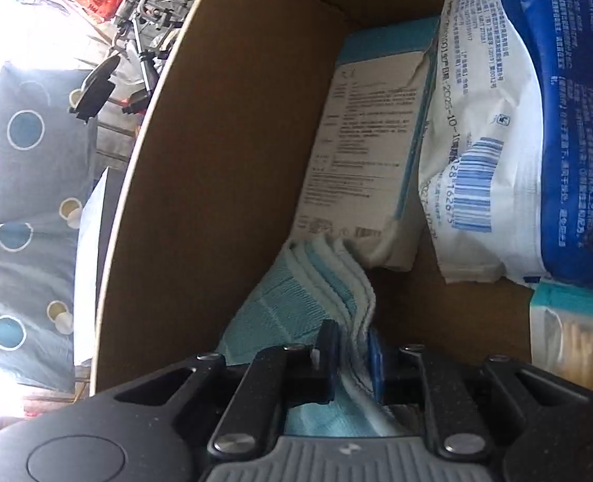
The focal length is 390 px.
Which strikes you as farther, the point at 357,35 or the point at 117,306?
the point at 357,35

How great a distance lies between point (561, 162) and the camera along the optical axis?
0.10 m

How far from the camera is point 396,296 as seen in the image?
0.19m

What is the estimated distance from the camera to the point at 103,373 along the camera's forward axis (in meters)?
0.18

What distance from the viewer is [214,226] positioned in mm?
211

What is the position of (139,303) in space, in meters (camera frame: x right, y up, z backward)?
(-0.084, -0.032, -0.193)

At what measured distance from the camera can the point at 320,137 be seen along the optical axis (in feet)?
0.77

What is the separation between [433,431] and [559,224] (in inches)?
3.29

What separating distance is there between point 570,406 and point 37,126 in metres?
2.35

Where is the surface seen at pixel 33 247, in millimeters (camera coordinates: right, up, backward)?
(-1463, -33, -1790)

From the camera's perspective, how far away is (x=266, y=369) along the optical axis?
8.5 cm

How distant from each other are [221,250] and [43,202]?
211.1 centimetres

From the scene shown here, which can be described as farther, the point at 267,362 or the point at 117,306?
the point at 117,306

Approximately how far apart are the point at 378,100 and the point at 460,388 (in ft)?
0.57

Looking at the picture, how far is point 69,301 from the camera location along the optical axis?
194.3 centimetres

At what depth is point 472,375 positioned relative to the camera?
77mm

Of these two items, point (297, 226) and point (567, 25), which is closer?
point (567, 25)
